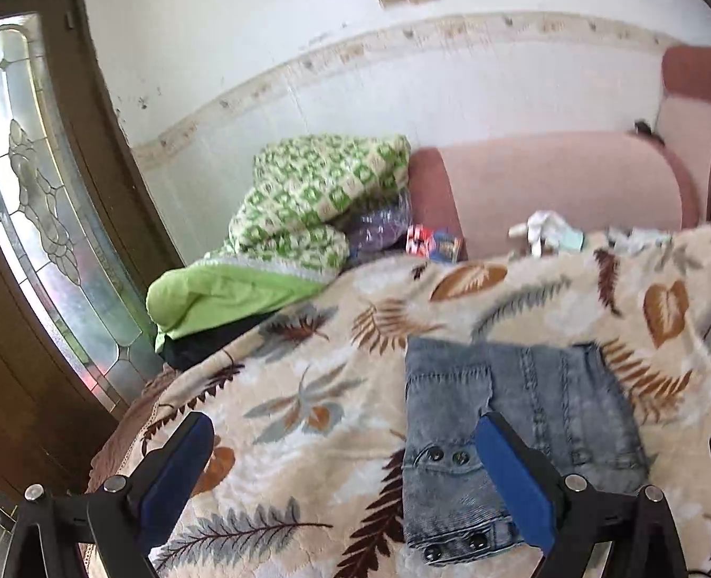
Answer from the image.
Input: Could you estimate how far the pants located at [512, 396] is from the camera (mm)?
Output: The camera sees the pants located at [512, 396] at a depth of 275 mm.
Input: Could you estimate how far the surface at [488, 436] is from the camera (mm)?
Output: The camera sees the surface at [488, 436] at a depth of 98 mm.
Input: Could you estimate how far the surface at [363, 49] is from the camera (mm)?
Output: The camera sees the surface at [363, 49] at a depth of 743 mm.
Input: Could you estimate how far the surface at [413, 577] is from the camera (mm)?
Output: The camera sees the surface at [413, 577] at a depth of 185 mm.
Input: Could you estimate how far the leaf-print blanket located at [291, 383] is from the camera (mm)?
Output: The camera sees the leaf-print blanket located at [291, 383] at a depth of 460 mm.
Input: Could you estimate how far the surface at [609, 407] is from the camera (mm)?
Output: The camera sees the surface at [609, 407] at a depth of 228 mm.
